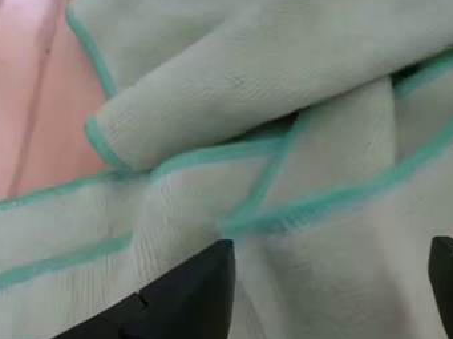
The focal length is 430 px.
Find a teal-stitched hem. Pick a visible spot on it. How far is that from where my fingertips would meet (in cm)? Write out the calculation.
Where the fingertips would meet: pixel (331, 254), depth ≈ 10.9 cm
Teal-stitched hem: pixel (94, 134), depth ≈ 18.2 cm
Forward = object depth - fingertip depth = 18.2 - 10.9 = 7.3 cm
Right of the fingertips ≈ -9.4 cm
Down from the fingertips ≈ -3.8 cm
Total distance = √(forward² + right² + down²) = √(7.3² + (-9.4)² + (-3.8)²) = 12.5 cm
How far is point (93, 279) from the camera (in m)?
0.175
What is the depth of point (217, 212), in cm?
16.6
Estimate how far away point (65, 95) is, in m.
0.238
